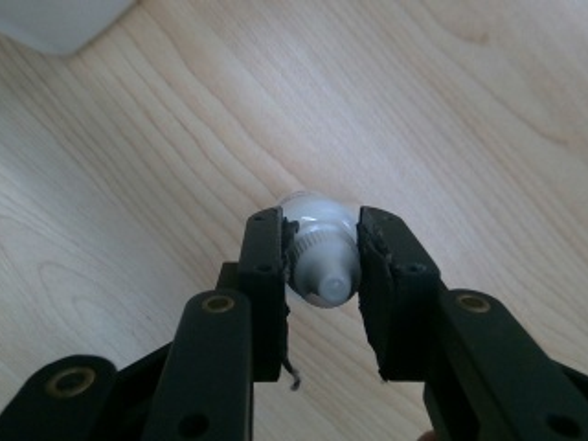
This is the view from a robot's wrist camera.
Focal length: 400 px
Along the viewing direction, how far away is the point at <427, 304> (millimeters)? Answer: 77 millimeters
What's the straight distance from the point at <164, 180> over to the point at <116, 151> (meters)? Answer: 0.024 meters
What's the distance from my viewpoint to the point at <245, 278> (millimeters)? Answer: 78 millimeters
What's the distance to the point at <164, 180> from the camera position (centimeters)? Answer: 18.0 centimeters
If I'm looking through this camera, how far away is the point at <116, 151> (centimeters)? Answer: 17.7 centimeters
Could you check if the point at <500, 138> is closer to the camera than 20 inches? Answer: yep
